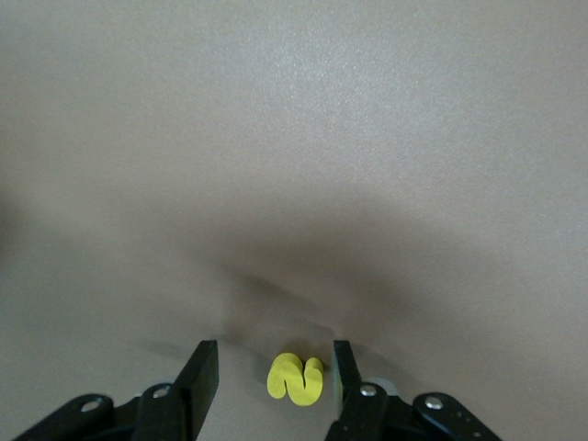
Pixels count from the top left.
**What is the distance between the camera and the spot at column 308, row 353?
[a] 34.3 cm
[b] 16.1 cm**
b

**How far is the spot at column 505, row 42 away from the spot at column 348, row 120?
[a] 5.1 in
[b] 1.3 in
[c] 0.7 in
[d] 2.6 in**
d

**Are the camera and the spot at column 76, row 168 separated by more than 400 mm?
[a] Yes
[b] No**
b

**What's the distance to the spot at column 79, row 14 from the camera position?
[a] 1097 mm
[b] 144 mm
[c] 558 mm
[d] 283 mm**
b

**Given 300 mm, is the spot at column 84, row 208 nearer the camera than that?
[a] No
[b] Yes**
b

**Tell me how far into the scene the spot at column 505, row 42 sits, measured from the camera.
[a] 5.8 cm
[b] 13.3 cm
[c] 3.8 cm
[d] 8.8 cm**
b

